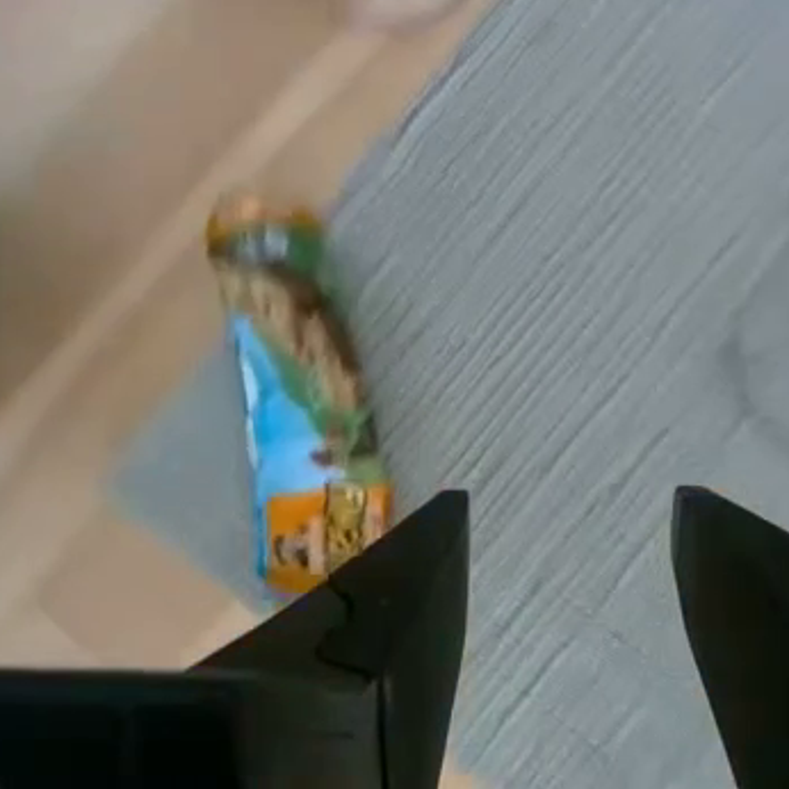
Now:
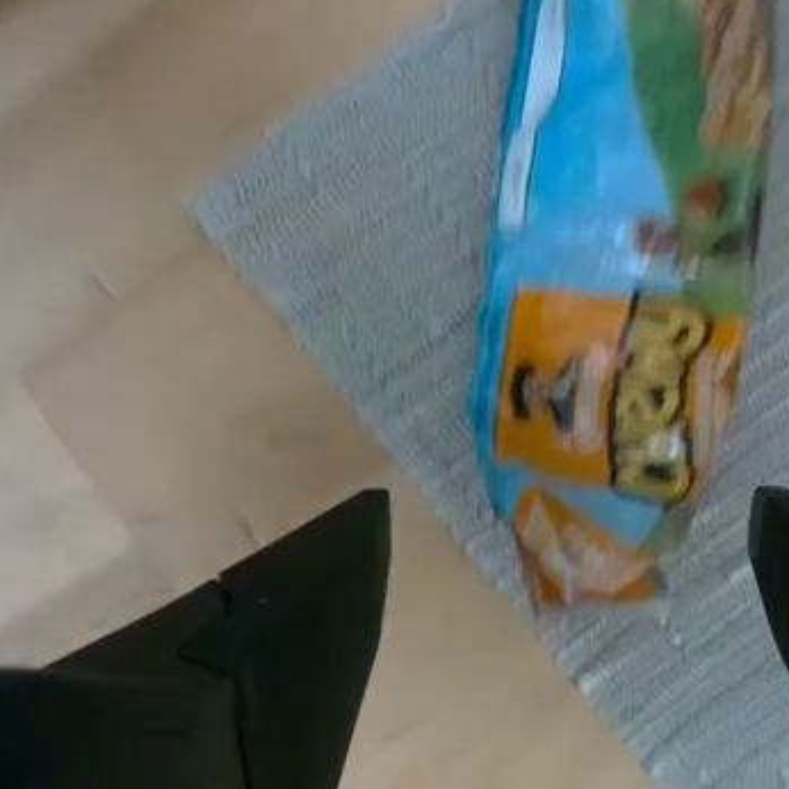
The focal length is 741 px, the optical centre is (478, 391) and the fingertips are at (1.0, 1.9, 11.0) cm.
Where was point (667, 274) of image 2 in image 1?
[336, 472]
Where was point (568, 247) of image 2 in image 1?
[284, 468]
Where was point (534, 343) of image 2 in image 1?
[281, 522]
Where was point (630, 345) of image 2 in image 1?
[330, 511]
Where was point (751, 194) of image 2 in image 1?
[359, 426]
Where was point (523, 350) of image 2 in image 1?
[276, 527]
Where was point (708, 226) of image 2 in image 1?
[343, 446]
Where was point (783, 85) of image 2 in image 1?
[367, 370]
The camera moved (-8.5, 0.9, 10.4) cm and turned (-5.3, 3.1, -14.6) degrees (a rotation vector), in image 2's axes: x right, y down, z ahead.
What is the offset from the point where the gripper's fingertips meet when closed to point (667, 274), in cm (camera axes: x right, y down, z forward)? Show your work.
Same point in image 1: (336, 472)
Lens distortion: small
With the camera's turn undone = (336, 472) rotated by (5.3, -3.1, 14.6) degrees = (288, 361)
Parallax in x = 288 - 667 = -379 px
Pixels from centre = 288 - 478 = -190 px
Depth = (focal length · move right - pixels from centre · move ahead) / parallax = (741 · (-8.5) - (-190) · 10.4) / (-379) = (-6298.5 - (-1976)) / (-379) = -4322.5 / (-379) = 11.4 cm
Right of the camera = (x - centre x) · depth / focal length = (667 - 478) · 11.4 / 741 = 2.9 cm
Down from the camera = (y - centre y) · depth / focal length = (274 - 391) · 11.4 / 741 = -1.8 cm
Offset = (right, down, depth) - fingertips = (2.9, -1.8, 11.4) - (1.0, 1.9, 11.0) = (1.9, -3.7, 0.4) cm
Would closing now pinch that exact spot? no
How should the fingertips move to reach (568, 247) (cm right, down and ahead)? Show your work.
Same point in image 1: (284, 468)
Lens distortion: small
With the camera's turn undone = (284, 468) rotated by (5.3, -3.1, 14.6) degrees = (237, 343)
Parallax in x = 237 - 568 = -331 px
Pixels from centre = 237 - 478 = -241 px
Depth = (focal length · move right - pixels from centre · move ahead) / parallax = (741 · (-8.5) - (-241) · 10.4) / (-331) = (-6298.5 - (-2506.4)) / (-331) = -3792.1 / (-331) = 11.5 cm
Right of the camera = (x - centre x) · depth / focal length = (568 - 478) · 11.5 / 741 = 1.4 cm
Down from the camera = (y - centre y) · depth / focal length = (247 - 391) · 11.5 / 741 = -2.2 cm
Offset = (right, down, depth) - fingertips = (1.4, -2.2, 11.5) - (1.0, 1.9, 11.0) = (0.4, -4.1, 0.5) cm
Would closing now pinch that exact spot? no
